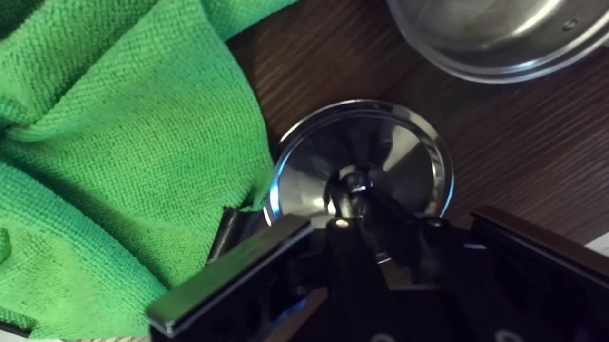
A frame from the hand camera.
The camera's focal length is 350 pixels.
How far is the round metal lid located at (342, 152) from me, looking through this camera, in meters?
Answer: 0.168m
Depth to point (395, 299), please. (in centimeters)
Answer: 8.6cm
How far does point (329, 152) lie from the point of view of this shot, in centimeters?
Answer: 16.8cm
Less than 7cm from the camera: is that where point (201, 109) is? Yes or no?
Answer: no
